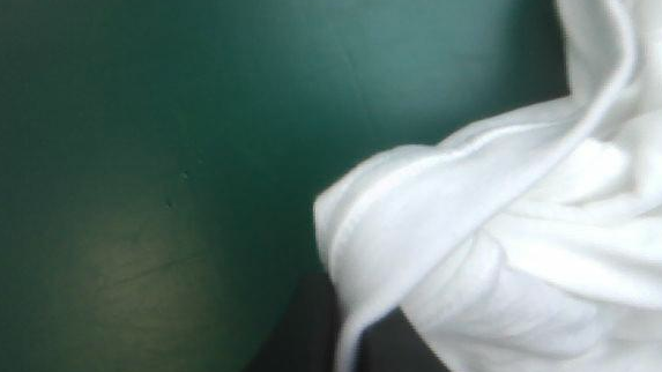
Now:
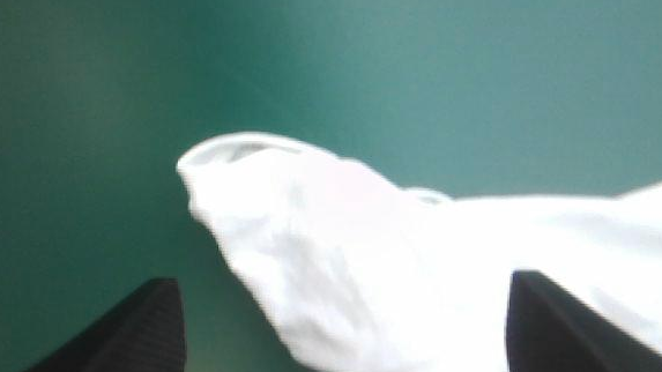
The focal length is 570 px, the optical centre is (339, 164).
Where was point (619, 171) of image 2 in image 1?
out of view
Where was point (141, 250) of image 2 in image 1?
out of view
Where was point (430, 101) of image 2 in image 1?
out of view
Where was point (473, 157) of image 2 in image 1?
out of view
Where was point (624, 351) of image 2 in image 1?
on the gripper
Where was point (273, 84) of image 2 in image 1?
out of view
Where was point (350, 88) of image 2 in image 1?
out of view
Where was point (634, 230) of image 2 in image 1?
out of view
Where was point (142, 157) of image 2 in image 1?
out of view
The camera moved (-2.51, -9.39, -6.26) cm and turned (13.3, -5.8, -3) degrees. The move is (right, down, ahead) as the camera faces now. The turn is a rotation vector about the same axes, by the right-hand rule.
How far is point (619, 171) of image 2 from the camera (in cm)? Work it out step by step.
Same point in image 1: out of view, so can't triangulate
Depth ≈ 28.2 cm
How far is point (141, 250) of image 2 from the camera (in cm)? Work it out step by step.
Same point in image 1: out of view, so can't triangulate
Depth ≈ 30.7 cm
